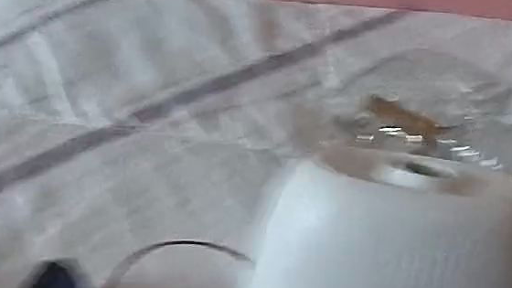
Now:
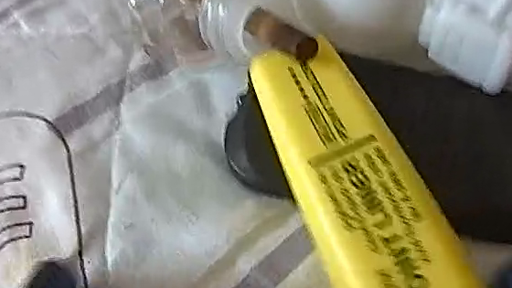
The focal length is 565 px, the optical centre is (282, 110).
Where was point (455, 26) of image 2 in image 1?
out of view
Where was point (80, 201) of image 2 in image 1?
out of view
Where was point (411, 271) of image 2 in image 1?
out of view
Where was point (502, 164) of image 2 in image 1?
out of view
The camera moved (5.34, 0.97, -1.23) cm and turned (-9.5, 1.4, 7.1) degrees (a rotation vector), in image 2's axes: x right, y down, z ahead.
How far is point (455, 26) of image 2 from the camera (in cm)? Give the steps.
Match in image 1: out of view, so can't triangulate
Estimated depth ≈ 12.9 cm
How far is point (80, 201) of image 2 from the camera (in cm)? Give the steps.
Match in image 1: out of view, so can't triangulate
Estimated depth ≈ 12.6 cm
